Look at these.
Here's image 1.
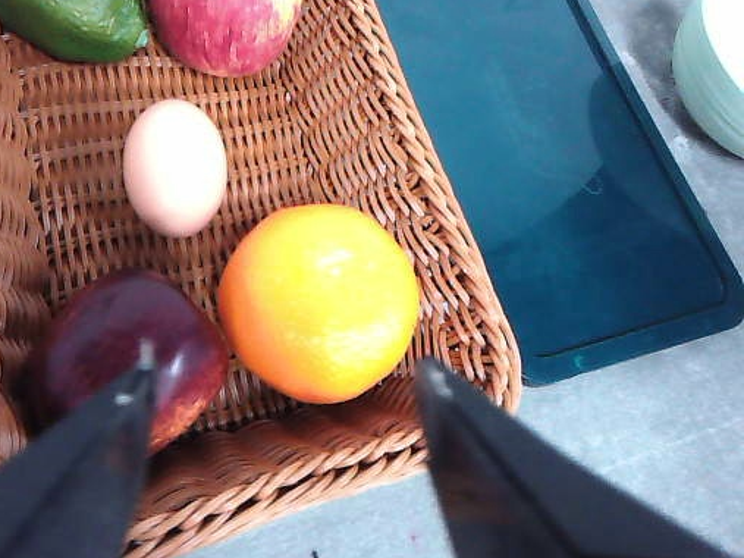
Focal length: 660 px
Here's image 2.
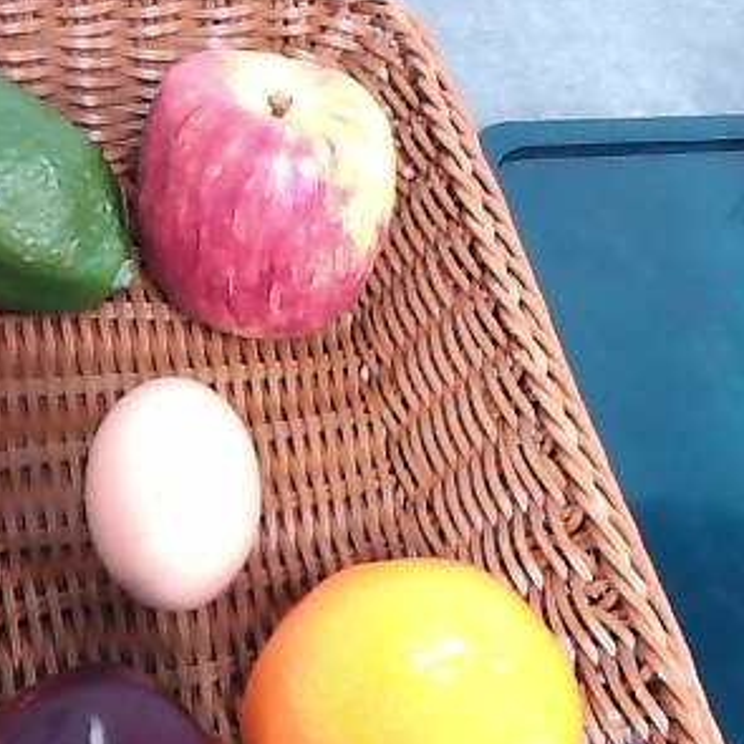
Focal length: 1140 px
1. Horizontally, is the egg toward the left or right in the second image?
left
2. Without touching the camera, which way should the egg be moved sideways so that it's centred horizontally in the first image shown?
right
